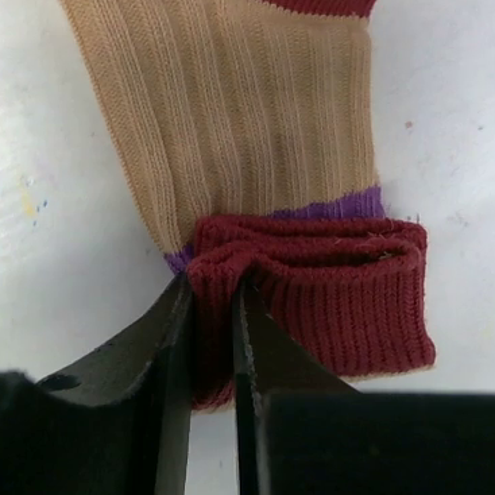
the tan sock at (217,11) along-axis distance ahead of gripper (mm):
54
